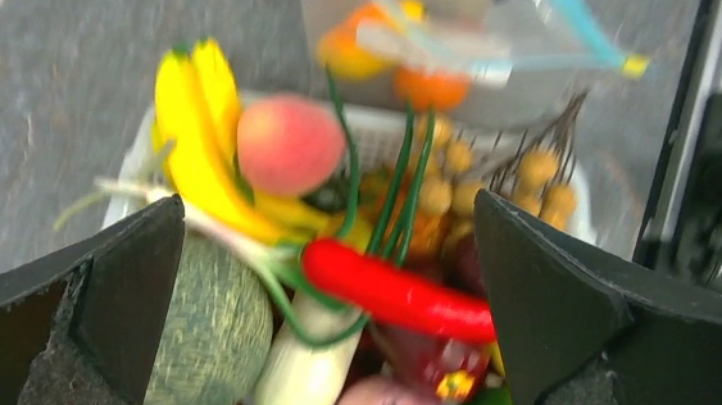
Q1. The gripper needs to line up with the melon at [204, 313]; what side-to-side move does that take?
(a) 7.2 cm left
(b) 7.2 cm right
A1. (a)

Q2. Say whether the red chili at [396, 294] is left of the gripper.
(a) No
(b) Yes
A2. (a)

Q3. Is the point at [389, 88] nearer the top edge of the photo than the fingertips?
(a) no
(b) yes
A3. (b)

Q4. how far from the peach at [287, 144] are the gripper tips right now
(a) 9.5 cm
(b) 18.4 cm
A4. (b)

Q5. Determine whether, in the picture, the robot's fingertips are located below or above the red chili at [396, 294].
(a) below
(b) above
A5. (b)

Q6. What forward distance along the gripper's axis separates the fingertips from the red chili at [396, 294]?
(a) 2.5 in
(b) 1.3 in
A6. (b)

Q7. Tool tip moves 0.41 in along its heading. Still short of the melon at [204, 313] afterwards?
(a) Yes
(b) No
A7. (a)

